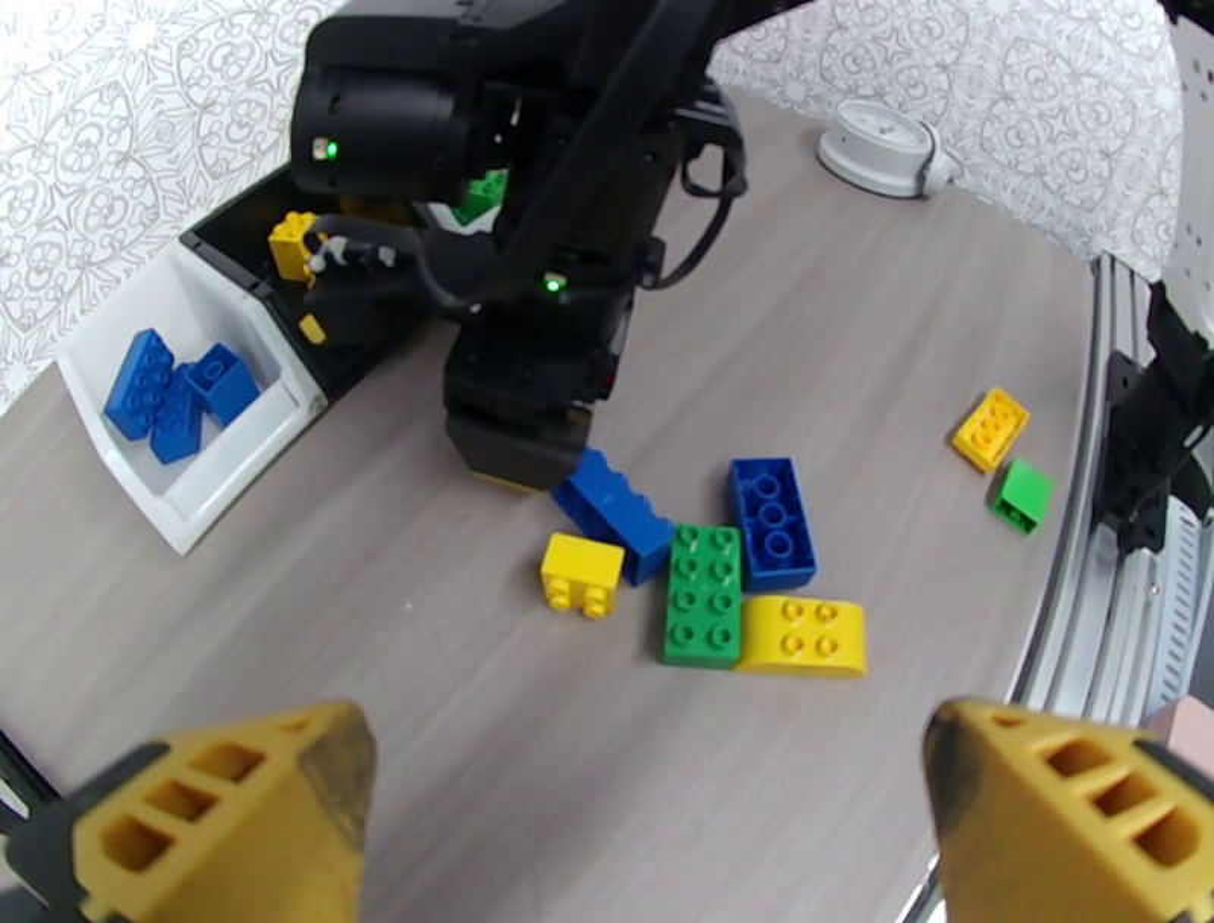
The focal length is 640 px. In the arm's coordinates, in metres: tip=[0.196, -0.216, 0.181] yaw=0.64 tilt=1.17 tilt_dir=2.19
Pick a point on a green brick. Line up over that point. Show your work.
Green brick: at (701, 636)
Going straight down, the gripper lands at: (618, 826)
Error right in the picture ≈ 0.034 m
Error up in the picture ≈ 0.082 m
Picture right, in the arm's axes = (cos(yaw), sin(yaw)) = (cos(0.64), sin(0.64)) = (0.802, 0.597)
Picture up, in the arm's axes = (-sin(yaw), cos(yaw)) = (-0.597, 0.802)
Move = error right × picture right + error up × picture up = 0.034 × (0.802, 0.597) + 0.082 × (-0.597, 0.802) = (-0.022, 0.086) m
Goal = tip + move = (0.196, -0.216) + (-0.022, 0.086) = (0.174, -0.130) m
Length of the move = √((-0.022)² + 0.086²) = 0.089 m
Lined up to begin with (within 0.02 m)? 0.089 ≥ 0.02, so no
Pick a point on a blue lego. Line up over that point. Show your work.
Blue lego: at (777, 545)
Going straight down, the gripper lands at: (618, 826)
Error right in the picture ≈ 0.073 m
Error up in the picture ≈ 0.128 m
Picture right, in the arm's axes = (cos(yaw), sin(yaw)) = (cos(0.64), sin(0.64)) = (0.802, 0.597)
Picture up, in the arm's axes = (-sin(yaw), cos(yaw)) = (-0.597, 0.802)
Move = error right × picture right + error up × picture up = 0.073 × (0.802, 0.597) + 0.128 × (-0.597, 0.802) = (-0.018, 0.146) m
Goal = tip + move = (0.196, -0.216) + (-0.018, 0.146) = (0.178, -0.070) m
Length of the move = √((-0.018)² + 0.146²) = 0.147 m
Lined up to begin with (within 0.02 m)? 0.147 ≥ 0.02, so no
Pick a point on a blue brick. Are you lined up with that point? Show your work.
Blue brick: at (144, 372)
Going straight down, the gripper lands at: (618, 826)
Error right in the picture ≈ -0.299 m
Error up in the picture ≈ 0.198 m
Picture right, in the arm's axes = (cos(yaw), sin(yaw)) = (cos(0.64), sin(0.64)) = (0.802, 0.597)
Picture up, in the arm's axes = (-sin(yaw), cos(yaw)) = (-0.597, 0.802)
Move = error right × picture right + error up × picture up = -0.299 × (0.802, 0.597) + 0.198 × (-0.597, 0.802) = (-0.358, -0.020) m
Goal = tip + move = (0.196, -0.216) + (-0.358, -0.020) = (-0.162, -0.236) m
Length of the move = √((-0.358)² + (-0.020)²) = 0.359 m
Lined up (within 0.02 m)? 0.359 ≥ 0.02, so no
